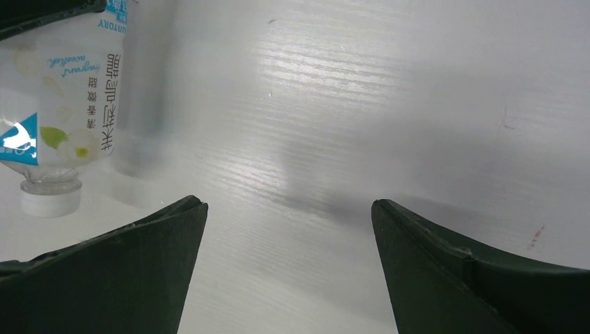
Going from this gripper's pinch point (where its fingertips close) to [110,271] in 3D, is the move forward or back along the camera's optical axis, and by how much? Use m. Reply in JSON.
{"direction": "back", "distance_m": 0.076}

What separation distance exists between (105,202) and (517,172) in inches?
11.95

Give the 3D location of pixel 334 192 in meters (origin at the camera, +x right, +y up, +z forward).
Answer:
(0.028, -0.018, 0.201)

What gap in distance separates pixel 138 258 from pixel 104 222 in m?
0.211

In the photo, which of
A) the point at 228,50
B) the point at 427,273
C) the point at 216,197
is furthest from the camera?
the point at 216,197

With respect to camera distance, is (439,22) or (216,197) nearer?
(439,22)

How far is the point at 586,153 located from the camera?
0.161 meters

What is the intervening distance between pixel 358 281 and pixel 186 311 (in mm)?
147

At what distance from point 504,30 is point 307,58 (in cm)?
11.1

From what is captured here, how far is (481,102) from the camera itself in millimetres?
171

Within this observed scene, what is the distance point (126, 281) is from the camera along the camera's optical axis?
0.080 metres

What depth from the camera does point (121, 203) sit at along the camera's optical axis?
25.1 cm

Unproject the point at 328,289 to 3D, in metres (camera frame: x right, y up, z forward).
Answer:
(0.026, -0.088, 0.213)

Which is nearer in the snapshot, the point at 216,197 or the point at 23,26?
the point at 23,26

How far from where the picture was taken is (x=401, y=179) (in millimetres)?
189

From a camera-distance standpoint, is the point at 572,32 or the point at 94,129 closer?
the point at 572,32

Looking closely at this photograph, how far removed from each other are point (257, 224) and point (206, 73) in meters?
0.114

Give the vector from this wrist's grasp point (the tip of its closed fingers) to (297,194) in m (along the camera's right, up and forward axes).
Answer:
(0.006, -0.002, 0.059)

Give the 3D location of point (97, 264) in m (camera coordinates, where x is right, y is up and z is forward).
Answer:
(-0.045, -0.023, 0.069)

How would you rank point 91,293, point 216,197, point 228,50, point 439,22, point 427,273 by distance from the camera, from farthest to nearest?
point 216,197 > point 228,50 > point 439,22 > point 427,273 > point 91,293

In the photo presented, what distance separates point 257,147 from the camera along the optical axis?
21.1cm

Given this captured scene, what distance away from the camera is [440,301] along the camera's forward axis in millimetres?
82

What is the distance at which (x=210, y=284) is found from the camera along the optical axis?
0.784 feet

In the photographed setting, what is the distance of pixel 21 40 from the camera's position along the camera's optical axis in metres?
0.149

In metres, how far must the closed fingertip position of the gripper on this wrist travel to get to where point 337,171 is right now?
0.060

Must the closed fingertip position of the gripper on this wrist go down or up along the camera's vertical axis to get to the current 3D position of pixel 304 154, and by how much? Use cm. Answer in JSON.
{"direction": "up", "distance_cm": 2.6}

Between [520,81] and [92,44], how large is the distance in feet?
0.796
